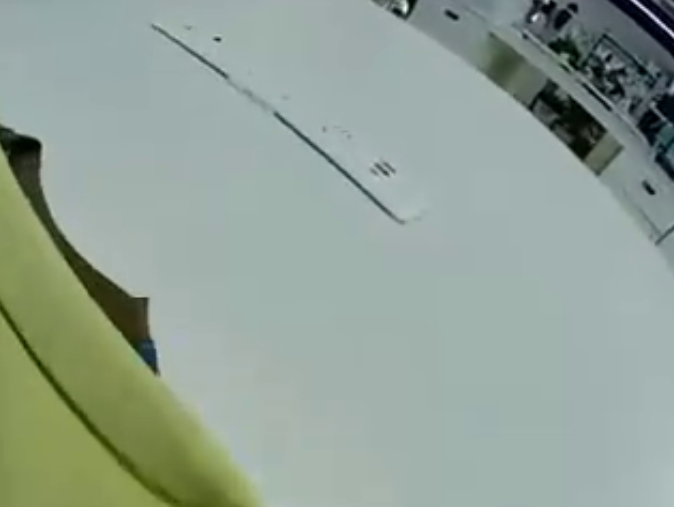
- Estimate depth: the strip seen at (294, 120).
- 0.319 m
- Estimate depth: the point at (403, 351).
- 0.212 m
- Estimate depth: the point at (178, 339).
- 0.162 m
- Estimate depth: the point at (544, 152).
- 0.613 m
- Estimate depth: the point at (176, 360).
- 0.155 m
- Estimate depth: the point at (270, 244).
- 0.220 m
